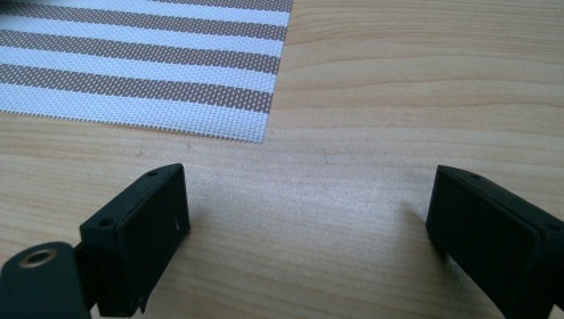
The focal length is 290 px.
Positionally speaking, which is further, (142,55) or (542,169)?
(142,55)

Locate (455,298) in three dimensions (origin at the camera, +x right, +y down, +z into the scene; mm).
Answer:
(54, 44, 90)

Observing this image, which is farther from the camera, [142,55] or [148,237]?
[142,55]

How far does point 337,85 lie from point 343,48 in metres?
0.025

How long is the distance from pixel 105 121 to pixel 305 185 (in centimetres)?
8.8

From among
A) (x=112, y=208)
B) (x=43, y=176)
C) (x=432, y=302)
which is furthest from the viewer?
(x=43, y=176)

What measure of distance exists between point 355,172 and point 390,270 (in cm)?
3.6

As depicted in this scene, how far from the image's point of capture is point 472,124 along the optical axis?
121 mm

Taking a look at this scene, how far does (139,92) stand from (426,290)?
5.37 inches

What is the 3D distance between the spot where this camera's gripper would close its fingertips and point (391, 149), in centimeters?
3.7

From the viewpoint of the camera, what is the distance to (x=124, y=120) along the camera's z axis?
12.2 centimetres

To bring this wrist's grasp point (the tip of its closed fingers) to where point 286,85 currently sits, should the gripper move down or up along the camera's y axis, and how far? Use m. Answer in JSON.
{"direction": "up", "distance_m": 0.040}

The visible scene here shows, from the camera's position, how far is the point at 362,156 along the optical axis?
11.4 cm

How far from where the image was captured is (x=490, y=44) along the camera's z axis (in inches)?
5.68

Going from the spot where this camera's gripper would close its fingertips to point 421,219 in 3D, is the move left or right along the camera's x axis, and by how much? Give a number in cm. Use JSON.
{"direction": "right", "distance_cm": 4.0}

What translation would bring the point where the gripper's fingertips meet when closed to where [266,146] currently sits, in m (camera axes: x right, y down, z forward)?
(-0.015, -0.012, 0.003)

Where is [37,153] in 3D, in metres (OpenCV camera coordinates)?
(-0.098, -0.002, 0.115)

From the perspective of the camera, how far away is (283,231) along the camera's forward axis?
100 mm

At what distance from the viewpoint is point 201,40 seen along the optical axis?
0.145 metres

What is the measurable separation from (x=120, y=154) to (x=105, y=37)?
0.073 metres

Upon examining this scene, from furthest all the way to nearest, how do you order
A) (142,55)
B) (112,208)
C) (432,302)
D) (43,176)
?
1. (142,55)
2. (43,176)
3. (432,302)
4. (112,208)

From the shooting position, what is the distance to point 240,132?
4.68 inches

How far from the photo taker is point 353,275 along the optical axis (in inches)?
3.66

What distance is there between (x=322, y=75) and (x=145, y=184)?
0.093 m

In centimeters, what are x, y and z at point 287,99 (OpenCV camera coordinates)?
(0.3, -2.7, 12.7)

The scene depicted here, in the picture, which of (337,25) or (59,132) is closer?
(59,132)

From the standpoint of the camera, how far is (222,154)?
0.375 ft
